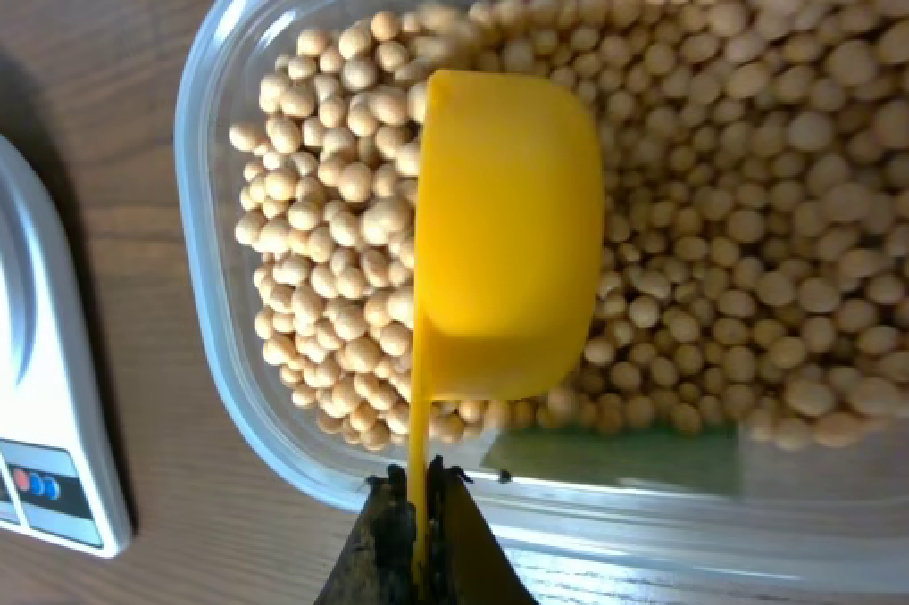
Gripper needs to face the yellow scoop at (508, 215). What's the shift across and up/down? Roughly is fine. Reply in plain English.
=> Needs 2 centimeters right and 5 centimeters up to point at the yellow scoop at (508, 215).
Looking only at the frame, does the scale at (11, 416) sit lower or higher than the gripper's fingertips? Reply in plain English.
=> In the frame, the scale at (11, 416) appears higher than the gripper's fingertips.
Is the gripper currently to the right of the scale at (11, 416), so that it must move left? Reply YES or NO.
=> YES
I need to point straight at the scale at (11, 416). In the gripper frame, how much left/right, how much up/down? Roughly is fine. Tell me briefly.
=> It's 19 centimeters left and 9 centimeters down.
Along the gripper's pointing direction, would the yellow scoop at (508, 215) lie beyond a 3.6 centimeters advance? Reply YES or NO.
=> NO
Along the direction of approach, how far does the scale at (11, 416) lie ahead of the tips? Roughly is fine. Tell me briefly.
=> Looks like 17 centimeters.
